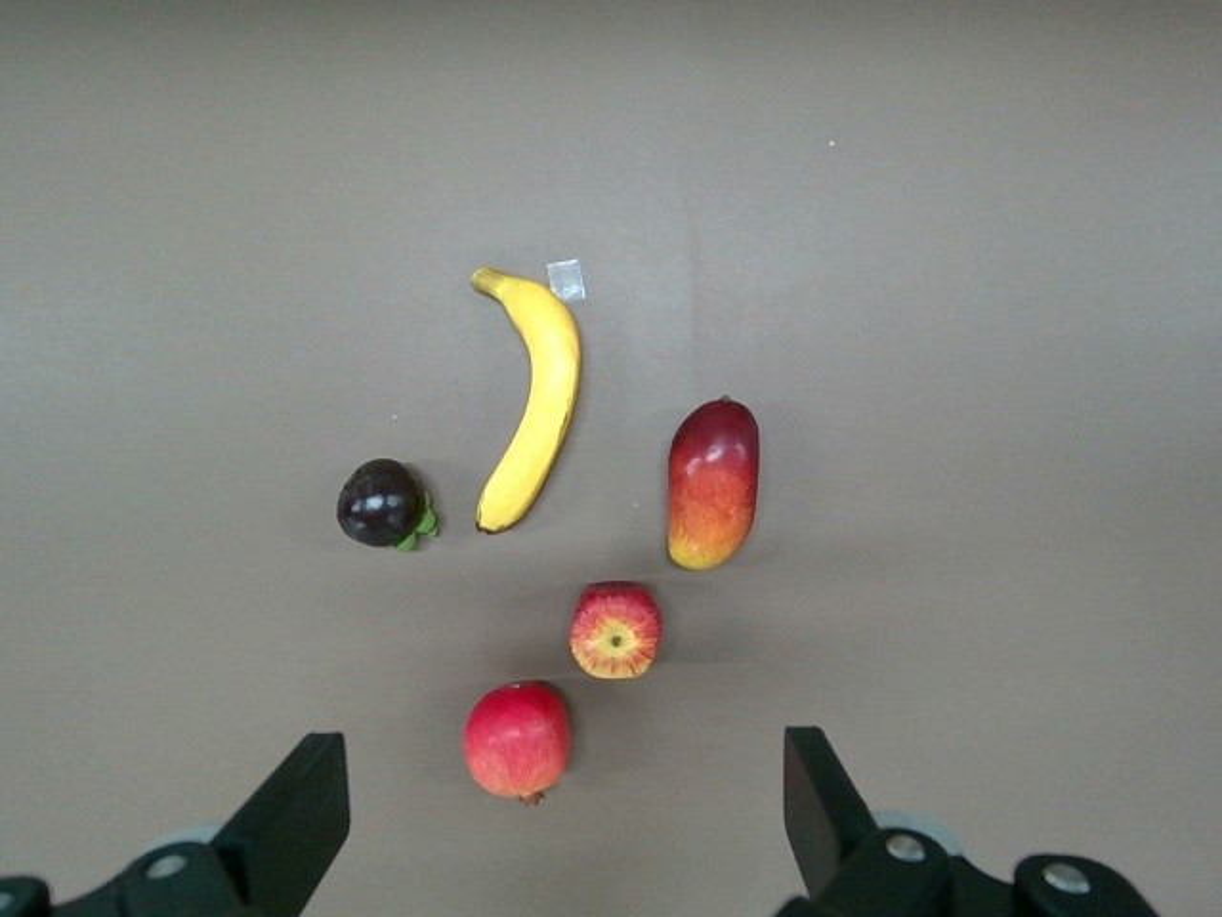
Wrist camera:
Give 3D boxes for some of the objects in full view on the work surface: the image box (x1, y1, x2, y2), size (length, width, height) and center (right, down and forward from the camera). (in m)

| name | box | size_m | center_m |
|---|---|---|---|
| red apple | [464, 682, 571, 804] | [0.076, 0.074, 0.065] | [-0.065, 0.197, 0.542] |
| yellow banana | [472, 267, 580, 533] | [0.184, 0.077, 0.038] | [-0.060, -0.043, 0.535] |

